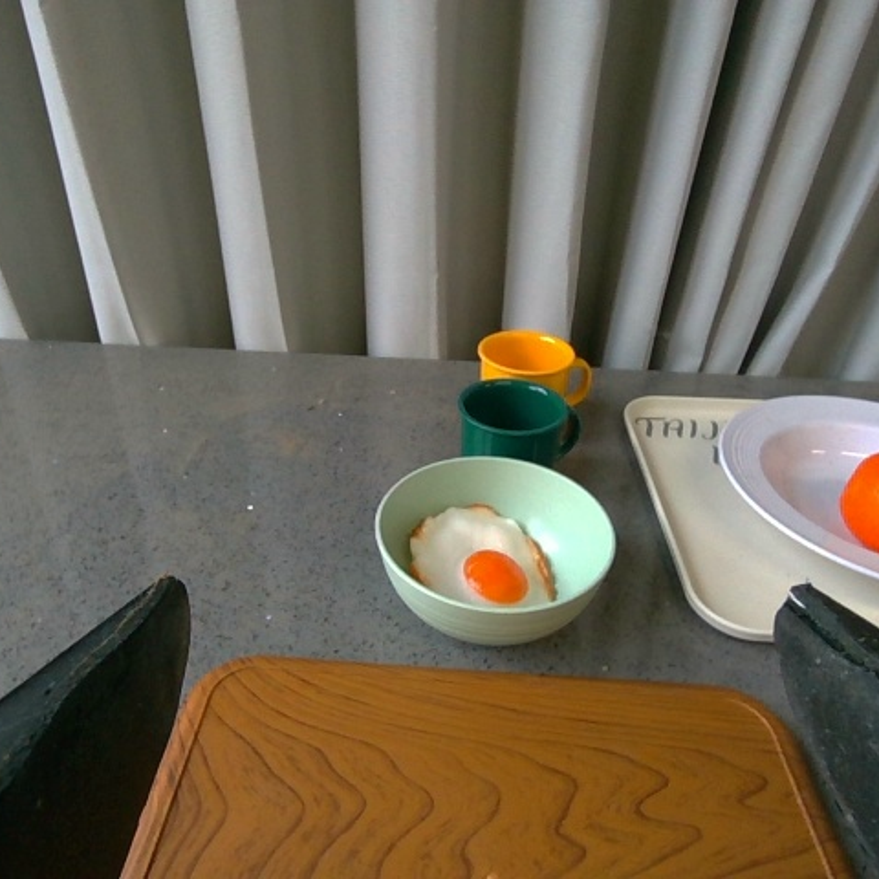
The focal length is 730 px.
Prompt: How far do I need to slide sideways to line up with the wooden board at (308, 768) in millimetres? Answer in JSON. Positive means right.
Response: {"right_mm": -54}

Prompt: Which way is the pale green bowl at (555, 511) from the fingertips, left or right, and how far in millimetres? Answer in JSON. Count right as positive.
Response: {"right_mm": 79}

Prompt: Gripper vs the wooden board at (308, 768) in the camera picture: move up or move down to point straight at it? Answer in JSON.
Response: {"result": "down"}

